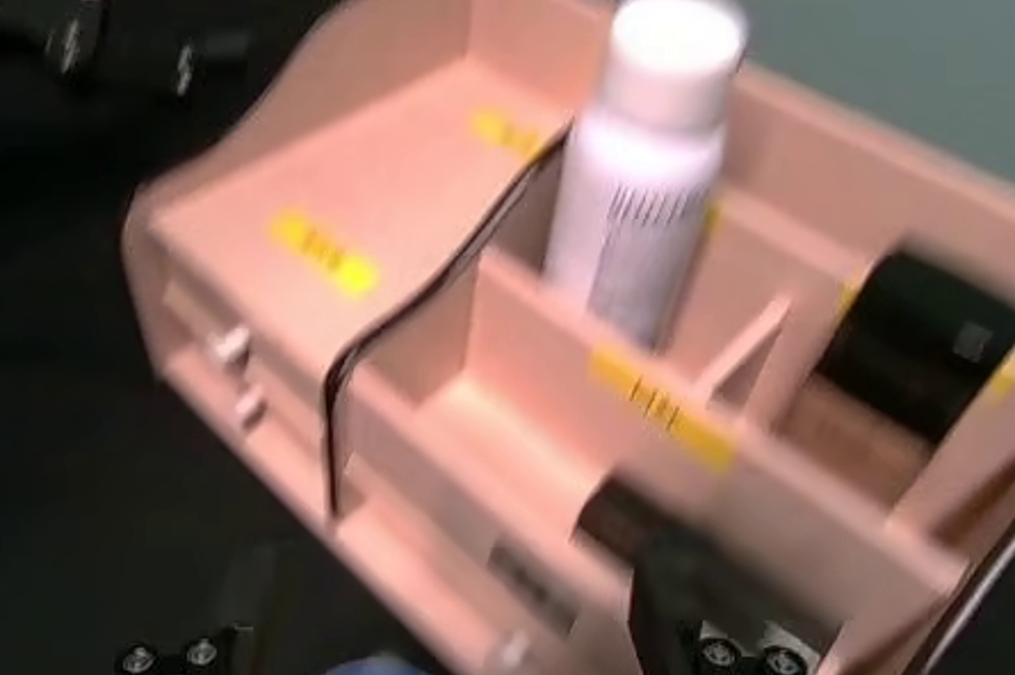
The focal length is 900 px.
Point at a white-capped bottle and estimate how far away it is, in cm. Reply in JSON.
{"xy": [642, 153], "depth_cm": 23.9}
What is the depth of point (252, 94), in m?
0.54
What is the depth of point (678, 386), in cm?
25.6
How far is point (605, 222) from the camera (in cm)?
25.6
